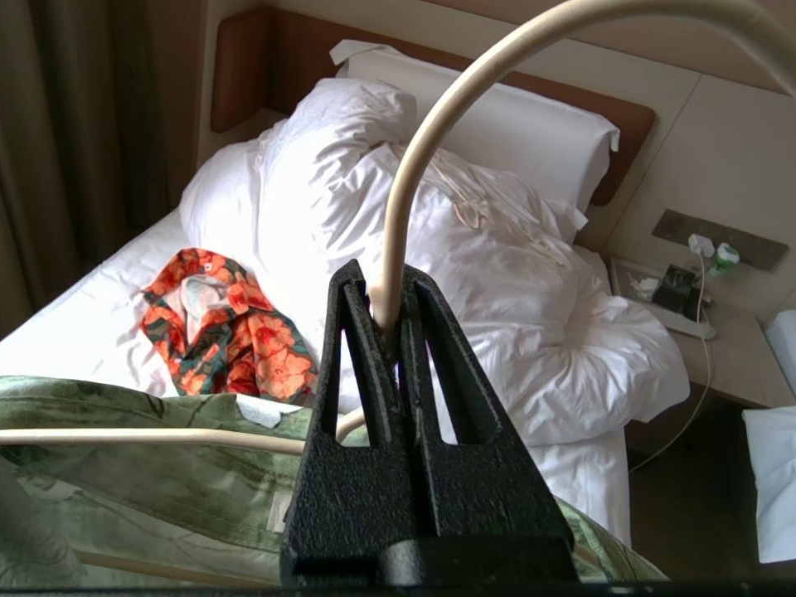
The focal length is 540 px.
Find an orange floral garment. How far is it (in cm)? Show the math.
Location: (226, 332)
Opposite edges: (173, 385), (271, 304)
Size in pixels = sqrt((271 - 173)^2 + (385 - 304)^2) = 127 px
True size ≈ 23.4 cm
Distance = focal length * true size / size in pixels = 540 * 23.4 / 127 = 99.5 cm
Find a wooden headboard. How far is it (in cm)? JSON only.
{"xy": [243, 66], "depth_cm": 148.1}
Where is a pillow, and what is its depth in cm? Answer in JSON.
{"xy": [516, 133], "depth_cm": 129.6}
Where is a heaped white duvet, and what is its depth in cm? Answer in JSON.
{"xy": [475, 274], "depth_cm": 94.5}
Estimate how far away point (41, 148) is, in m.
1.665
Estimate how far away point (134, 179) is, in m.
2.061
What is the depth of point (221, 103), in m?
1.469
